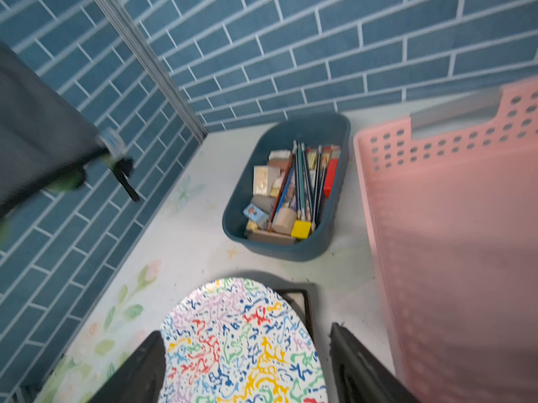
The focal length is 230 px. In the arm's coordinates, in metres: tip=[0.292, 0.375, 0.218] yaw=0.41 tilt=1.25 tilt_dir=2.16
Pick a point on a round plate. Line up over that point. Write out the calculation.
Round plate: pixel (240, 350)
Going straight down, the gripper lands at: (338, 393)
Offset right in the image ≈ -0.107 m
Offset up in the image ≈ 0.044 m
Image right, in the arm's axes = (cos(yaw), sin(yaw)) = (cos(0.41), sin(0.41)) = (0.917, 0.399)
Image up, in the arm's axes = (-sin(yaw), cos(yaw)) = (-0.399, 0.917)
Move = offset right × image right + offset up × image up = -0.107 × (0.917, 0.399) + 0.044 × (-0.399, 0.917) = (-0.116, -0.002) m
Goal = tip + move = (0.292, 0.375) + (-0.116, -0.002) = (0.176, 0.373) m
Length of the move = √((-0.116)² + (-0.002)²) = 0.116 m
Lined up to begin with (within 0.02 m)? 0.116 ≥ 0.02, so no
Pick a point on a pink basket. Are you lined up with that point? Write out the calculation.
Pink basket: pixel (462, 192)
Going straight down, the gripper lands at: (338, 393)
Offset right in the image ≈ 0.192 m
Offset up in the image ≈ 0.174 m
Image right, in the arm's axes = (cos(yaw), sin(yaw)) = (cos(0.41), sin(0.41)) = (0.917, 0.399)
Image up, in the arm's axes = (-sin(yaw), cos(yaw)) = (-0.399, 0.917)
Move = offset right × image right + offset up × image up = 0.192 × (0.917, 0.399) + 0.174 × (-0.399, 0.917) = (0.107, 0.236) m
Goal = tip + move = (0.292, 0.375) + (0.107, 0.236) = (0.399, 0.611) m
Length of the move = √(0.107² + 0.236²) = 0.259 m
Lined up (within 0.02 m)? 0.259 ≥ 0.02, so no
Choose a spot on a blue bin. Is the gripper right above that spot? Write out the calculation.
Blue bin: pixel (316, 129)
Going straight down, the gripper lands at: (338, 393)
Offset right in the image ≈ 0.065 m (measured parallel to the ground, though from here the point appears left of the landing spot)
Offset up in the image ≈ 0.356 m
Image right, in the arm's axes = (cos(yaw), sin(yaw)) = (cos(0.41), sin(0.41)) = (0.917, 0.399)
Image up, in the arm's axes = (-sin(yaw), cos(yaw)) = (-0.399, 0.917)
Move = offset right × image right + offset up × image up = 0.065 × (0.917, 0.399) + 0.356 × (-0.399, 0.917) = (-0.082, 0.352) m
Goal = tip + move = (0.292, 0.375) + (-0.082, 0.352) = (0.210, 0.727) m
Length of the move = √((-0.082)² + 0.352²) = 0.361 m
Lined up (within 0.02 m)? 0.361 ≥ 0.02, so no
